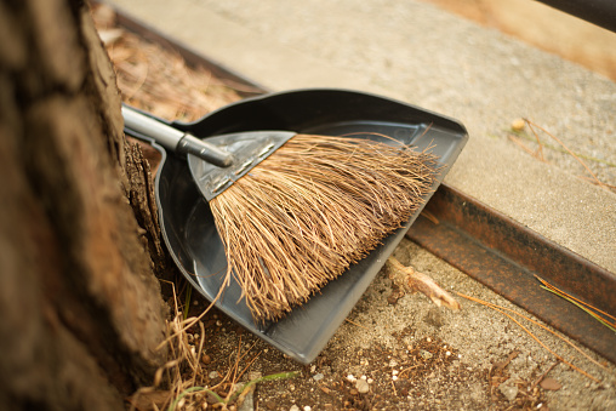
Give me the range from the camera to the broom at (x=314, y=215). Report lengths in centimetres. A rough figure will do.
51 cm.
